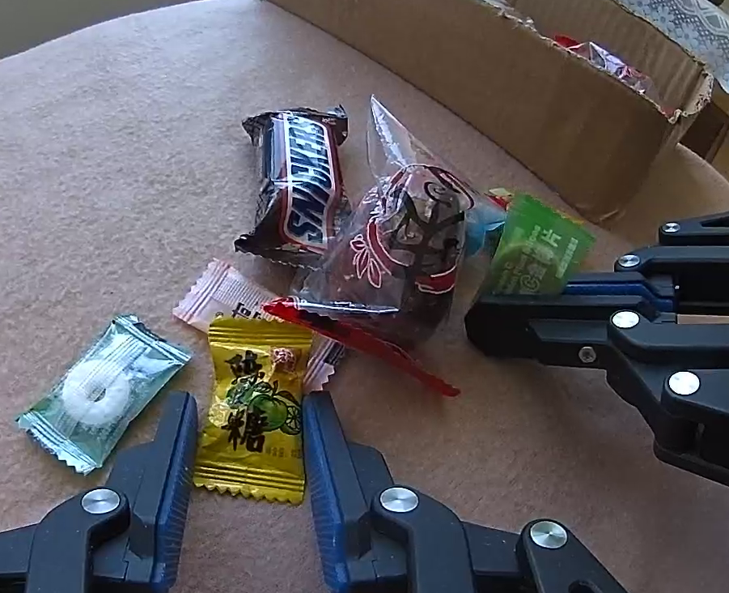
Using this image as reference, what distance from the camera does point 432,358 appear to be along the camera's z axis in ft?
0.48

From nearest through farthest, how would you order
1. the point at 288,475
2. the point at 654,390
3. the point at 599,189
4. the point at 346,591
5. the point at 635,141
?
the point at 346,591 < the point at 654,390 < the point at 288,475 < the point at 635,141 < the point at 599,189

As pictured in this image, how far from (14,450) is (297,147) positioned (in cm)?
12.8

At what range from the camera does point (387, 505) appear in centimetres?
8.1

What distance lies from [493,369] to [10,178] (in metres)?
0.18

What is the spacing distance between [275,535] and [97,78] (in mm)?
211

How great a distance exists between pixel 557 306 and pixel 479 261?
0.164 ft

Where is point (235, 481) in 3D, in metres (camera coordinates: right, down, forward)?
(-0.029, 0.045, 0.111)

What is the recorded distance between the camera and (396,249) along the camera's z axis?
11.6cm

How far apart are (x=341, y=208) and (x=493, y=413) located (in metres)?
0.08

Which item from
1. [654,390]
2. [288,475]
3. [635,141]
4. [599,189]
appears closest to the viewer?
[654,390]

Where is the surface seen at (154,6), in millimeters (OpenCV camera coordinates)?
(-277, -414, 570)

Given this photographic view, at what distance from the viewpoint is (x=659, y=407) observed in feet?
0.29

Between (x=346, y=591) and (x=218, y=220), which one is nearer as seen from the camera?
(x=346, y=591)

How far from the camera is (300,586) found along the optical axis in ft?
0.33

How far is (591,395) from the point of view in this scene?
0.495 ft

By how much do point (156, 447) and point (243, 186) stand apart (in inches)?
4.23

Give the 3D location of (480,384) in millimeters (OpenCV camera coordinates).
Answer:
(35, 26, 144)

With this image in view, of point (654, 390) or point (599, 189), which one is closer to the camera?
point (654, 390)

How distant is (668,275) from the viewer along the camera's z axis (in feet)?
0.42

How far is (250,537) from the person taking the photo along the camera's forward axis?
0.10 meters

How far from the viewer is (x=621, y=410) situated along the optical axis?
150mm

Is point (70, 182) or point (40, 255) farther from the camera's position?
point (70, 182)
